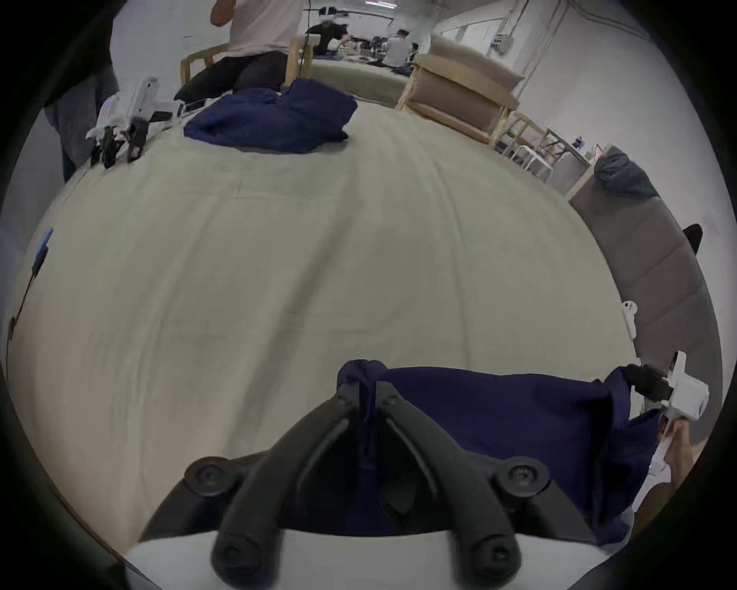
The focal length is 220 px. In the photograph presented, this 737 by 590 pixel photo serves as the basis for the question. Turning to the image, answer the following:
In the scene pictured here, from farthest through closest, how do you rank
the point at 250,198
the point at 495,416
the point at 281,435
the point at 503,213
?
1. the point at 503,213
2. the point at 250,198
3. the point at 495,416
4. the point at 281,435

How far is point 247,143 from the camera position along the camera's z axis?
0.747ft

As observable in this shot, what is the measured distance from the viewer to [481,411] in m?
0.138

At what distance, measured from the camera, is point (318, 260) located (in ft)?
0.570

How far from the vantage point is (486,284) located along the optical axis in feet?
0.691

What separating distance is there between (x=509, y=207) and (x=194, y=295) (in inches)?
18.58

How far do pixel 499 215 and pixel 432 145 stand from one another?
8.59 inches

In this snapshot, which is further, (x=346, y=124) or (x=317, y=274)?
(x=346, y=124)

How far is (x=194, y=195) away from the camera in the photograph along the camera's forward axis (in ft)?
0.587

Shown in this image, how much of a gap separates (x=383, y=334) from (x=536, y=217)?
17.69 inches

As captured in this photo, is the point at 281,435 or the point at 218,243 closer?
the point at 281,435

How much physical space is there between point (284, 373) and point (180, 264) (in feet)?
0.437

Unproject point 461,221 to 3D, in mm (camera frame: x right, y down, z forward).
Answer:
(119, -94, 252)

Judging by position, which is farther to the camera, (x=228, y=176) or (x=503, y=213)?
(x=503, y=213)

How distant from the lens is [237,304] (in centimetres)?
14.1

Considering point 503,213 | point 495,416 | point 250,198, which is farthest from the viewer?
point 503,213

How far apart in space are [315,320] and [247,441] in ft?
0.312

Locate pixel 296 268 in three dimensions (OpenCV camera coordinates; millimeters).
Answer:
(-57, -21, 166)

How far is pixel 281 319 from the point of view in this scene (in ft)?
0.475

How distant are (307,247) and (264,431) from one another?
5.62 inches

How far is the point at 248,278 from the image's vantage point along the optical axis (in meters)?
0.152

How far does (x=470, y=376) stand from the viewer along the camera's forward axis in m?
0.145

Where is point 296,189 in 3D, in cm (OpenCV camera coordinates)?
(-7.8, -11.5, 21.0)
